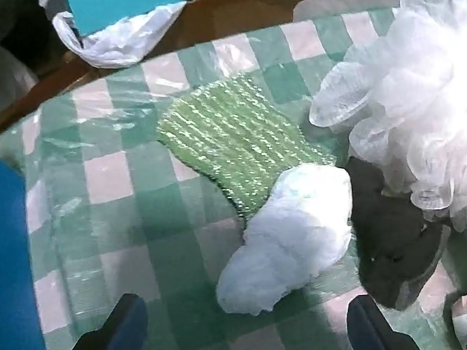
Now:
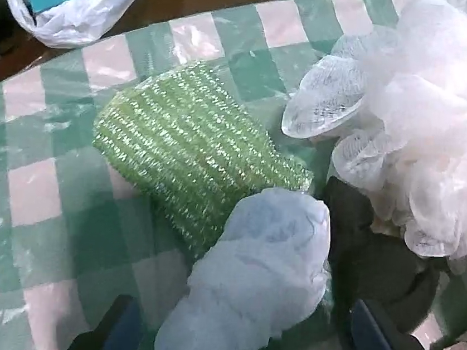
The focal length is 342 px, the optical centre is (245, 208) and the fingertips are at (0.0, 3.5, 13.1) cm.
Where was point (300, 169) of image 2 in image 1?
[325, 153]
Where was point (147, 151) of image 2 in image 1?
[205, 142]
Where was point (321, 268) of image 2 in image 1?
[347, 220]
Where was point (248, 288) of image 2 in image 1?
[291, 237]
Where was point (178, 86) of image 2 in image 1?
[225, 92]
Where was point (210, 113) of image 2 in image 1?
[252, 112]
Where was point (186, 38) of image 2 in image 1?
[227, 55]
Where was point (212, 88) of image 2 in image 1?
[251, 94]
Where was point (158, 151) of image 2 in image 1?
[213, 141]
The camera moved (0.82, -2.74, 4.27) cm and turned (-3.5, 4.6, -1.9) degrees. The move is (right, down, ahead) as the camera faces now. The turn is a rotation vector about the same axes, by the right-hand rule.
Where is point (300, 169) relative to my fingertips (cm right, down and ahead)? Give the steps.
Same point in image 1: (325, 153)
Lens distortion: small
Corrected for the turn = (325, 153) rotated by (3.5, -4.6, 1.9) degrees = (299, 135)
Shift in y = 135 - 169 = -34 px
Pixels from centre = 135 - 208 = -73 px
Depth = (focal length * move down - pixels from centre * move ahead) / shift = (342 * (-2.74) - (-73) * 4.27) / (-34) = (-937.08 - (-311.71)) / (-34) = -625.37 / (-34) = 18.4 cm
Right of the camera = (x - centre x) * depth / focal length = (300 - 245) * 18.4 / 342 = 3.0 cm
Down from the camera = (y - centre y) * depth / focal length = (169 - 208) * 18.4 / 342 = -2.1 cm
From the fingertips = (right, down, depth) - fingertips = (3.0, -2.1, 18.4) - (0.0, 3.5, 13.1) = (3.0, -5.6, 5.3) cm
Between the fingers? no
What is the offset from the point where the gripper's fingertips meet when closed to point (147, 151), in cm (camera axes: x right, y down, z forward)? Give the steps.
Same point in image 1: (205, 142)
Lens distortion: small
Corrected for the turn = (205, 142) rotated by (3.5, -4.6, 1.9) degrees = (179, 117)
Shift in y = 117 - 151 = -34 px
Pixels from centre = 117 - 208 = -91 px
Depth = (focal length * move down - pixels from centre * move ahead) / shift = (342 * (-2.74) - (-91) * 4.27) / (-34) = (-937.08 - (-388.57)) / (-34) = -548.51 / (-34) = 16.1 cm
Right of the camera: about -4.8 cm
Down from the camera: about -2.8 cm
From the fingertips = (right, down, depth) - fingertips = (-4.8, -2.8, 16.1) - (0.0, 3.5, 13.1) = (-4.8, -6.3, 3.0) cm
Between the fingers? no
